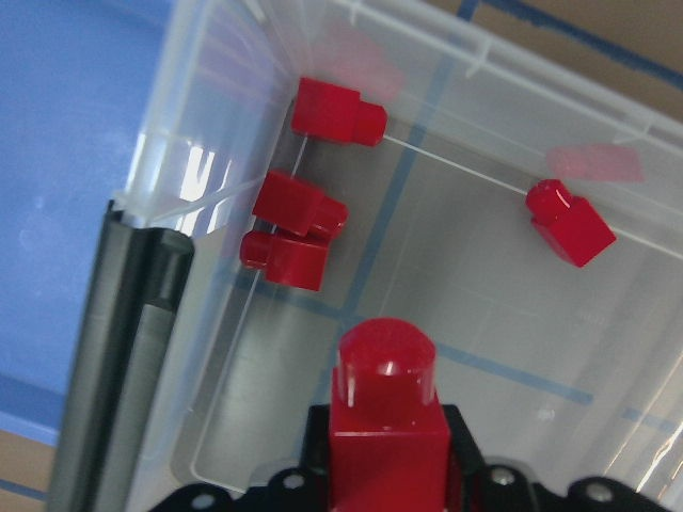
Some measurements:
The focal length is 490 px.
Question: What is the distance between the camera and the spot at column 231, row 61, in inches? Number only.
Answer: 7.8

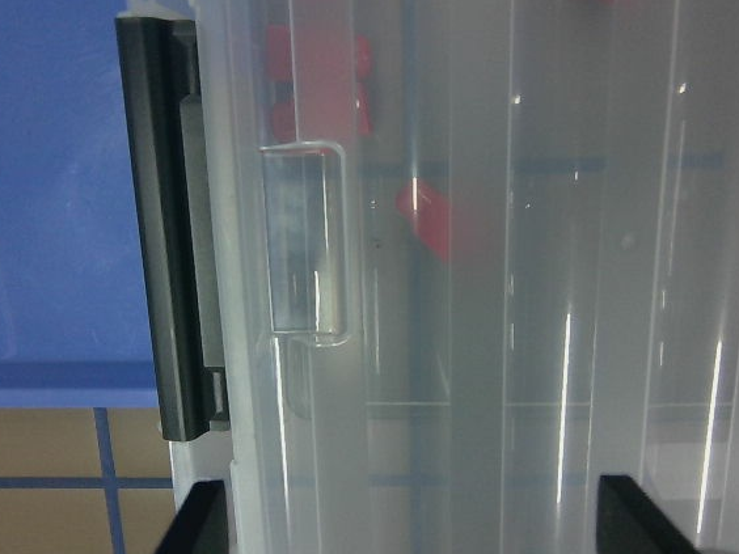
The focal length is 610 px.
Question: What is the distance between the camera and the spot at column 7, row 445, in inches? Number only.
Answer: 18.3

